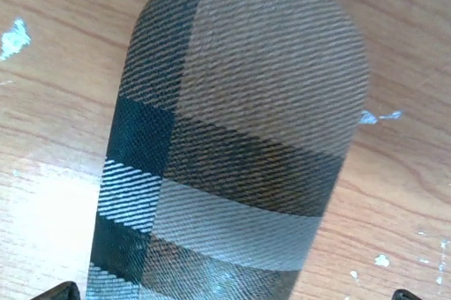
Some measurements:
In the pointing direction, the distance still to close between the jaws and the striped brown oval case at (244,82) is 0.2 inches.
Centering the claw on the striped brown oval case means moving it 0.0 inches to the right and 2.3 inches up.
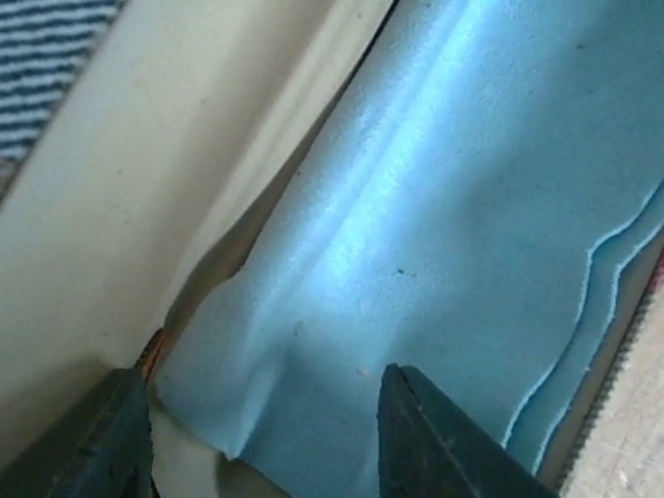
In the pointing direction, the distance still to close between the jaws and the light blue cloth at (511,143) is 1.4 inches.
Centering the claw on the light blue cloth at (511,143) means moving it 1.8 inches to the right and 1.1 inches up.
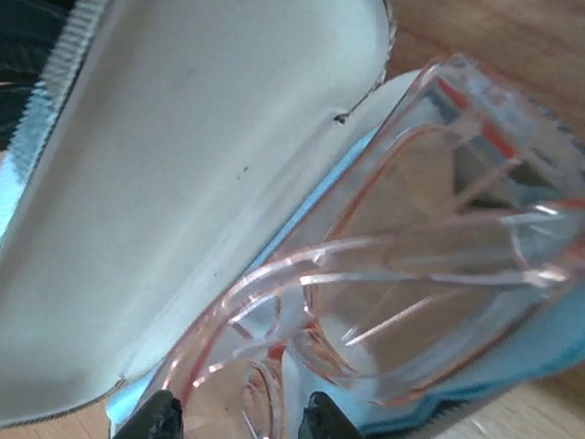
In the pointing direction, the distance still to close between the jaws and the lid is 0.4 inches.
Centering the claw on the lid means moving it 0.7 inches to the left and 2.0 inches up.
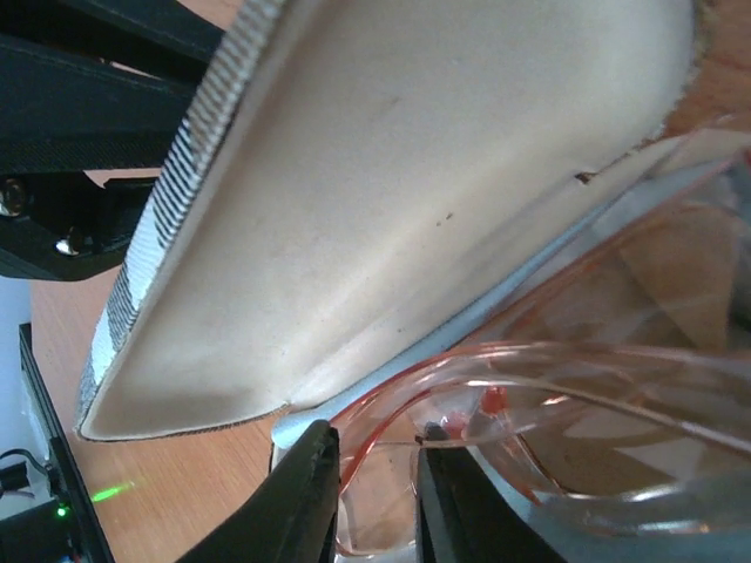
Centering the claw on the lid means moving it 0.1 inches to the left and 2.3 inches up.
